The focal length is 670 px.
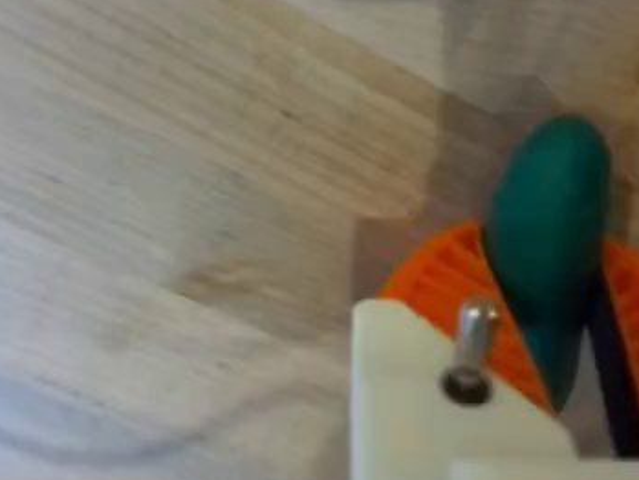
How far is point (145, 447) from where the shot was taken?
0.23 meters

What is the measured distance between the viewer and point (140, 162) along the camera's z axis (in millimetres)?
191

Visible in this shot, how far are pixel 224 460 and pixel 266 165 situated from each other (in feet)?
0.34

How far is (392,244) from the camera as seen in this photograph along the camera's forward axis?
198mm

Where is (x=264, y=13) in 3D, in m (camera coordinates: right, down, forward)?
(-0.014, -0.059, 0.175)

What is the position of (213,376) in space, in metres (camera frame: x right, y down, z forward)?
(-0.034, 0.044, 0.217)

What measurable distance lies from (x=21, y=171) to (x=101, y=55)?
0.135 ft

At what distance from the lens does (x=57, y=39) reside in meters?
0.18

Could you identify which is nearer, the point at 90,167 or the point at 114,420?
the point at 90,167

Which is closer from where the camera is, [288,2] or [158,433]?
[288,2]

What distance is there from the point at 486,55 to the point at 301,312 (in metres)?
0.09

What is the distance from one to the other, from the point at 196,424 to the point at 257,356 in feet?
0.11

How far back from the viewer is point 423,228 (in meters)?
0.20

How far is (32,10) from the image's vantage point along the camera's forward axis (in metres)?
0.18

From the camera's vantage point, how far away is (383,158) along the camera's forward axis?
18.8 cm

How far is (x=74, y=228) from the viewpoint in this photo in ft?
0.65

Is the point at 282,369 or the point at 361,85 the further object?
the point at 282,369
